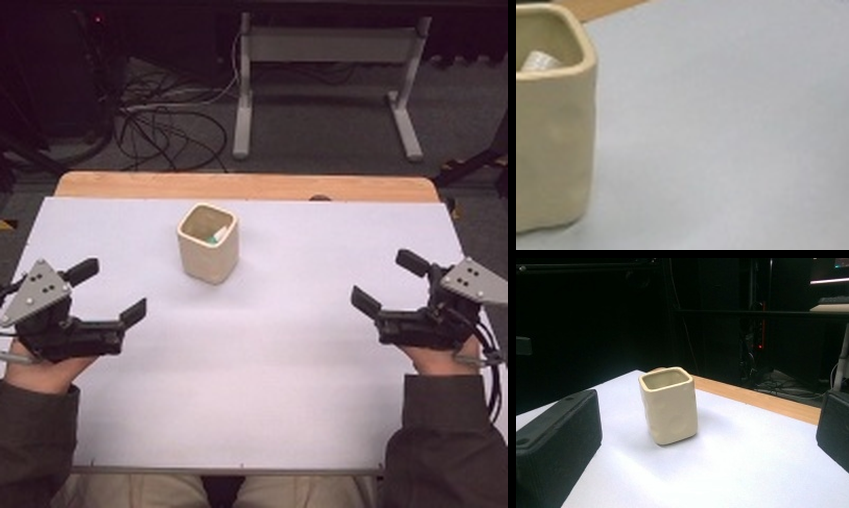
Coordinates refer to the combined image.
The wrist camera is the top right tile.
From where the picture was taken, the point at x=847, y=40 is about fifty-seven centimetres away.
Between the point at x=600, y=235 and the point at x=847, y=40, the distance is thirty-five centimetres.
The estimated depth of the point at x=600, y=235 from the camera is thirty-two centimetres.
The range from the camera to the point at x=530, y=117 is twenty-six centimetres.
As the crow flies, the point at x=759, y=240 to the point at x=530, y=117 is fifteen centimetres.
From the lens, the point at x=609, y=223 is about thirty-three centimetres away.
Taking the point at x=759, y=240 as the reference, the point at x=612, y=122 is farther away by eight centimetres.
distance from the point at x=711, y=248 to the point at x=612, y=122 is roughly fourteen centimetres
